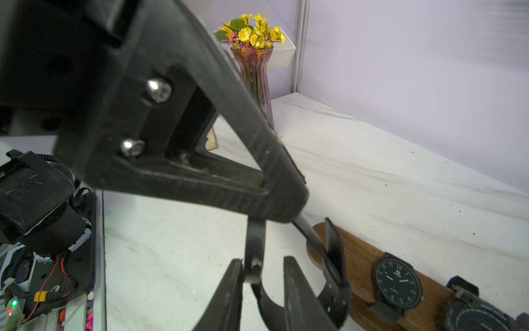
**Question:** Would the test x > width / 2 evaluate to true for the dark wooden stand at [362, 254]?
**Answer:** yes

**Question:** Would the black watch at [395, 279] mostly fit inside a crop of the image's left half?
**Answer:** no

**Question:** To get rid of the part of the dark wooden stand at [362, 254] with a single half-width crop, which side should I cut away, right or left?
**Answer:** right

